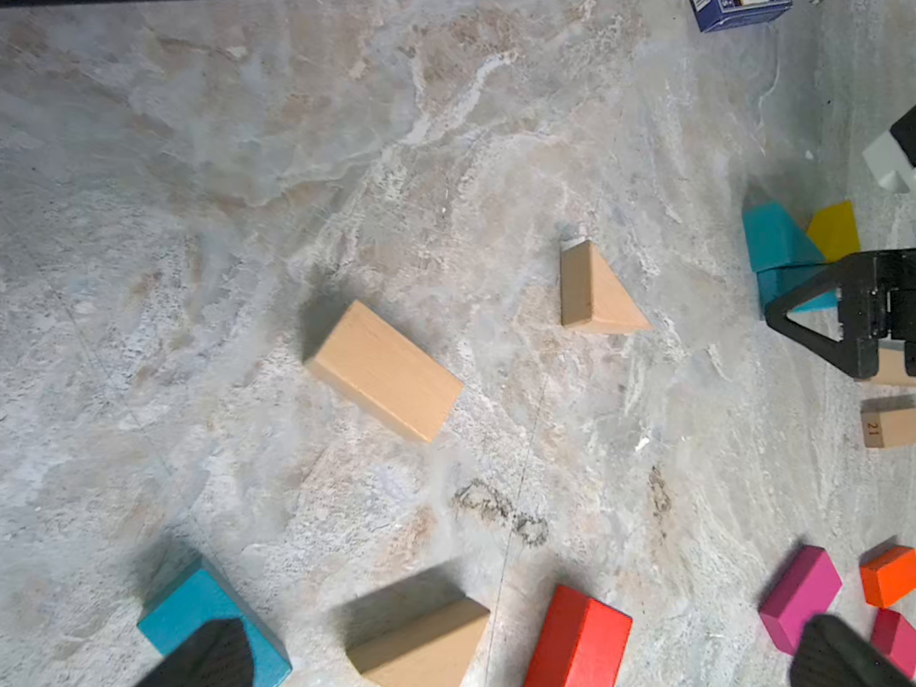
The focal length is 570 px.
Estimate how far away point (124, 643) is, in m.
0.206
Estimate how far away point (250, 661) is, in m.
0.096
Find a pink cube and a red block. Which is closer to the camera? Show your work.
Pink cube: at (803, 596), depth ≈ 35.1 cm
Red block: at (575, 663), depth ≈ 25.9 cm
Depths: 25.9 < 35.1
Closer to the camera: red block
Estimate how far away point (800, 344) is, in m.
0.371
